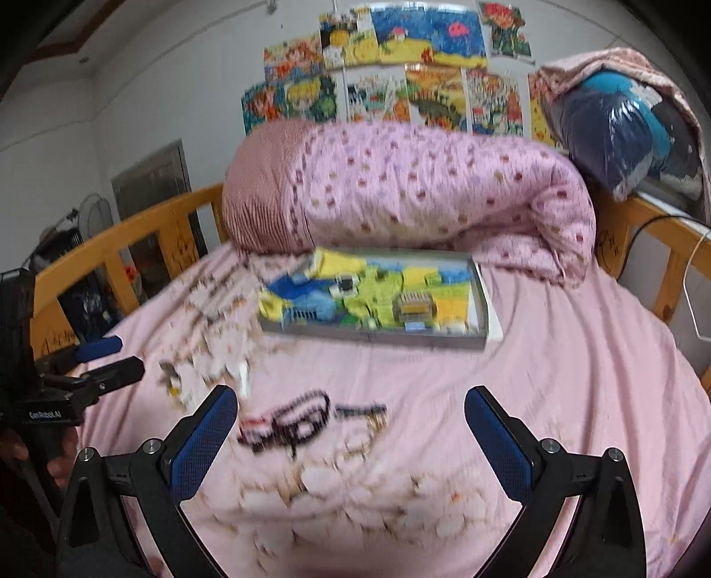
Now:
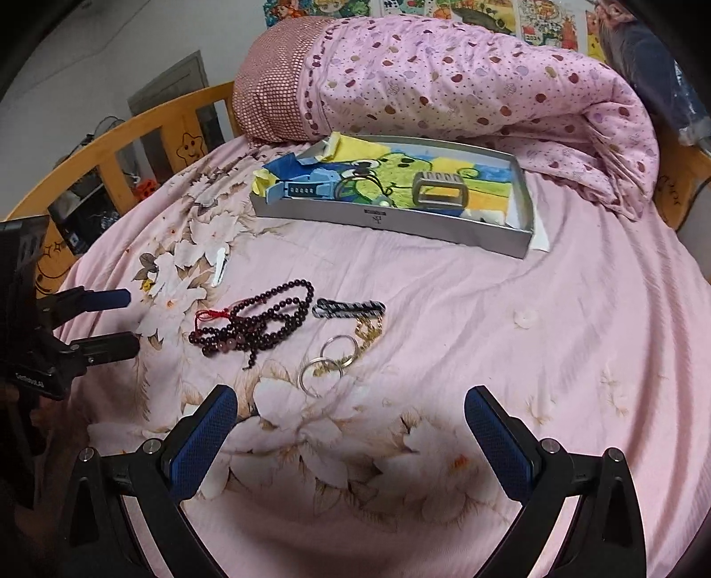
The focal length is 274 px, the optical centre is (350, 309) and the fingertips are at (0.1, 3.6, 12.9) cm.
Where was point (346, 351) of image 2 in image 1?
[363, 440]
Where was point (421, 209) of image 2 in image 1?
[402, 327]
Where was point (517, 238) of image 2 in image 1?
[476, 340]
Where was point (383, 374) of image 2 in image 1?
[393, 452]
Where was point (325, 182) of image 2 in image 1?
[322, 305]
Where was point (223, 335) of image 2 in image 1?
[266, 438]
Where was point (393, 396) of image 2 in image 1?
[403, 465]
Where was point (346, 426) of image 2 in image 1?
[375, 489]
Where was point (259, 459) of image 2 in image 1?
[316, 521]
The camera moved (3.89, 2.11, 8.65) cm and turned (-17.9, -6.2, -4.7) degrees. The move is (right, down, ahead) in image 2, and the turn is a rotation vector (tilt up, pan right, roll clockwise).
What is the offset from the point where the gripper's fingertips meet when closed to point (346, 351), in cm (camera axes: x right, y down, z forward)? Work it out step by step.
Match in image 1: (363, 440)
Lens distortion: small
Corrected for the turn = (363, 440) rotated by (17.9, 6.2, 4.7) degrees = (384, 348)
Parallax in x = 384 − 346 = 38 px
Pixels from centre = 384 − 350 = 34 px
Depth = (focal length × move right − pixels from centre × move ahead) / parallax = (274 × 3.89 − 34 × 8.65) / 38 = (1065.86 − 294.1) / 38 = 771.76 / 38 = 20.3 cm
Right of the camera = (x − centre x) × depth / focal length = (346 − 350) × 20.3 / 274 = -0.3 cm
Down from the camera = (y − centre y) × depth / focal length = (351 − 309) × 20.3 / 274 = 3.1 cm
Offset = (right, down, depth) − fingertips = (-0.3, 3.1, 20.3) − (0.1, 3.6, 12.9) = (-0.4, -0.5, 7.4) cm
Between the fingers? no
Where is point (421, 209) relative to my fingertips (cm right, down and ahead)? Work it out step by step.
Match in image 1: (402, 327)
Lens distortion: too large to triangulate
Estimated depth ≈ 28.1 cm
Right of the camera ≈ 7.9 cm
Down from the camera ≈ -11.1 cm
Offset = (right, down, depth) − fingertips = (7.9, -11.1, 28.1) − (0.1, 3.6, 12.9) = (7.8, -14.7, 15.2) cm
Between the fingers? no
